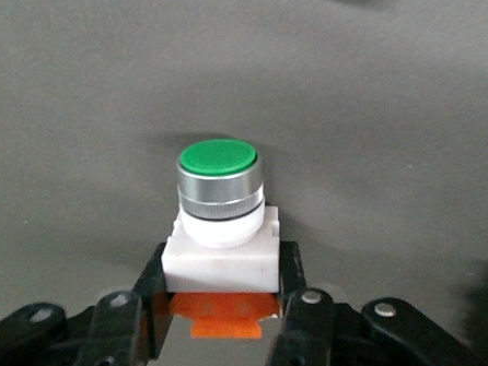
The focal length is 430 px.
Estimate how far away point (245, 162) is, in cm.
13.4
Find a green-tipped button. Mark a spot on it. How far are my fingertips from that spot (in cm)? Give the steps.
Where the fingertips would meet: at (228, 284), depth ≈ 16.4 cm
Green-tipped button: at (216, 157), depth ≈ 13.7 cm
Forward = object depth - fingertip depth = 13.7 - 16.4 = -2.7 cm
Right of the fingertips ≈ -0.2 cm
Down from the fingertips ≈ -5.2 cm
Straight-line distance = √(forward² + right² + down²) = √((-2.7)² + (-0.2)² + (-5.2)²) = 5.9 cm
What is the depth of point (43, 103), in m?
0.15
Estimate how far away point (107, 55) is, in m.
0.15
